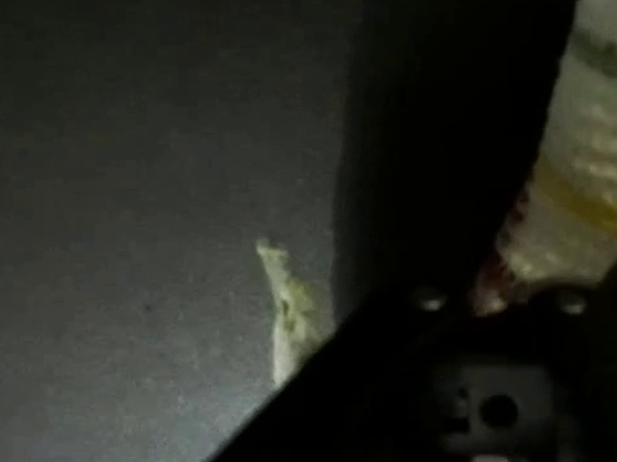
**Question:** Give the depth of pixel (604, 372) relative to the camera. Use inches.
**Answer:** 4.1 in.

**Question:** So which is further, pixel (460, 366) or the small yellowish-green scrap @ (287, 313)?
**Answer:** The small yellowish-green scrap @ (287, 313).

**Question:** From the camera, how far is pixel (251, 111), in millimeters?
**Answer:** 212 mm.

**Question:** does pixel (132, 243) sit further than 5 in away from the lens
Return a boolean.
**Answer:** True

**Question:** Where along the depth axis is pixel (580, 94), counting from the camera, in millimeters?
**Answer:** 166 mm.

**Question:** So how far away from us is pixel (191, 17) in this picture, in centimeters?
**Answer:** 20.6 cm.

